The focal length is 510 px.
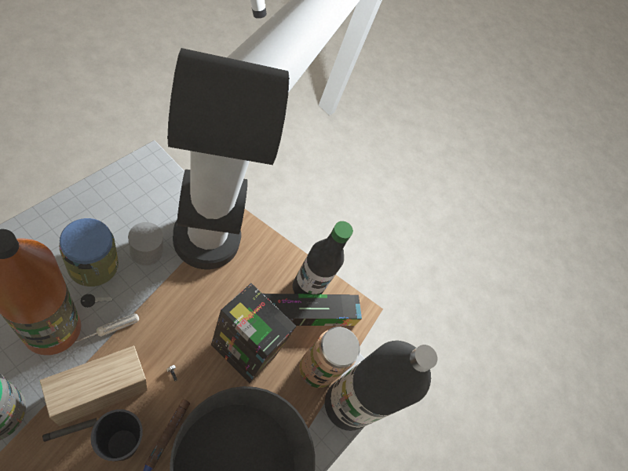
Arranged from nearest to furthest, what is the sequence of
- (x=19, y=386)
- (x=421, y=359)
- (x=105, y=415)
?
(x=421, y=359) → (x=105, y=415) → (x=19, y=386)

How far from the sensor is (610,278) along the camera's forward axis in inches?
95.39

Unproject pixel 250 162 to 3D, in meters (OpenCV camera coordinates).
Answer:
(-0.272, -0.313, 2.216)

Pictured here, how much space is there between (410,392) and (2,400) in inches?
20.78

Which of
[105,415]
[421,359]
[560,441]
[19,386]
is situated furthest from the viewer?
[560,441]

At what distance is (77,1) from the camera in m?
2.40

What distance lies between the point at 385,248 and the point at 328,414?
4.459 ft

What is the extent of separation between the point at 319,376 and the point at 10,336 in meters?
0.49

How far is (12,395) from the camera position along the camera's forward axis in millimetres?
703

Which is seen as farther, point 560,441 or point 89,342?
point 560,441

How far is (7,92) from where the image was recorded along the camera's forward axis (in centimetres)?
207.9

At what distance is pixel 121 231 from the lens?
945mm

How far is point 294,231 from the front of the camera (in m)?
2.11

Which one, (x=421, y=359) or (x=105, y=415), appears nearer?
(x=421, y=359)

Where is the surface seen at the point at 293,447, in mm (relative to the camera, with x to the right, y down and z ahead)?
(-32, 340, 824)

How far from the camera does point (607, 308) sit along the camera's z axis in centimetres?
233.5

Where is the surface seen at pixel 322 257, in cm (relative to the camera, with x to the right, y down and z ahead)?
(1.3, 3.5, 83.7)

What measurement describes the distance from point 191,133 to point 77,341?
0.52 m

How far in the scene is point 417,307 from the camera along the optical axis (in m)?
2.09

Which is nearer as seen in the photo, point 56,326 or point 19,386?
point 56,326

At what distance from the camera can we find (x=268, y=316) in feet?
2.46

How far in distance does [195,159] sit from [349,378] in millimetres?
402

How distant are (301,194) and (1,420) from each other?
5.312 feet
